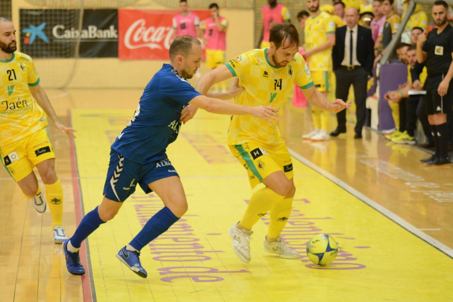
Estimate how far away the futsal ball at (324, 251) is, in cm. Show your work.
Endpoints: (306, 249), (338, 249)
Physical size ≈ 27.7 cm
Size in the image = 338 − 306 = 32 px
Focal length ≈ 1320 px
Distance = focal length × physical size ÷ size in the image = 1320 × 27.7 ÷ 32 = 1142.6 cm
